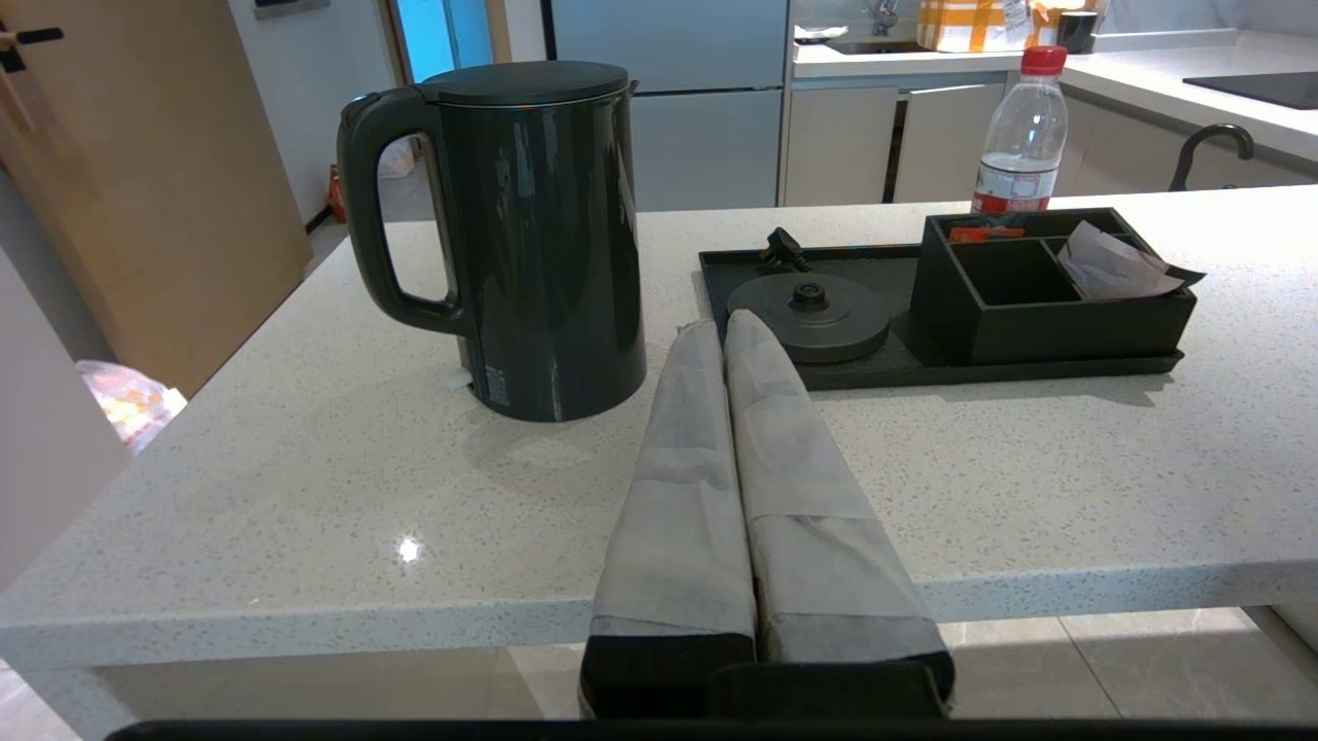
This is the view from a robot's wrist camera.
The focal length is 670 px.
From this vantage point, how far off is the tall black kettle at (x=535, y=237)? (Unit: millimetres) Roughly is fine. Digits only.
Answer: 418
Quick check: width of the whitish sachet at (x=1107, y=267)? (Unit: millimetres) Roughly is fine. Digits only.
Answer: 42
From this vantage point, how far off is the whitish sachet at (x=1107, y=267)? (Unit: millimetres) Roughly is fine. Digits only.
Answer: 504
